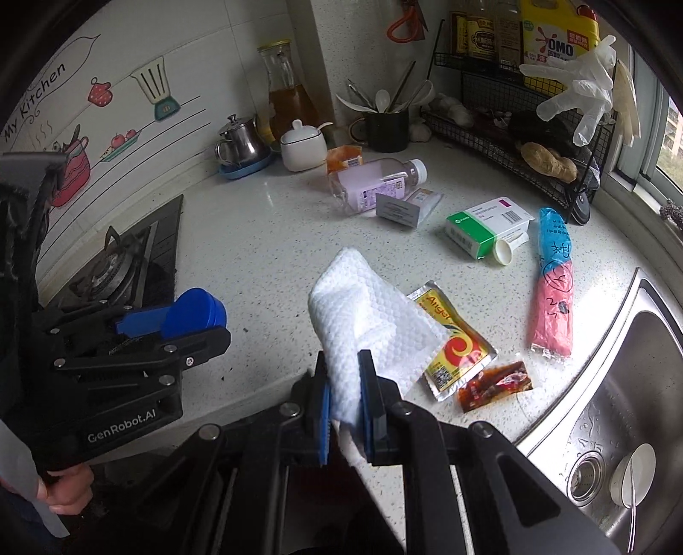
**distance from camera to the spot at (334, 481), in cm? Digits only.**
16.6

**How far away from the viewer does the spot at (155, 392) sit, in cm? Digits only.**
7.4

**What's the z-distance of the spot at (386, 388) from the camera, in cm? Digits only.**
8.8

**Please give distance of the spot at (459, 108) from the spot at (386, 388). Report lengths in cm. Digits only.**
54.7

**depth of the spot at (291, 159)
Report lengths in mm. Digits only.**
433

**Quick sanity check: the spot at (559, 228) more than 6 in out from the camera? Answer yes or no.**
Yes.

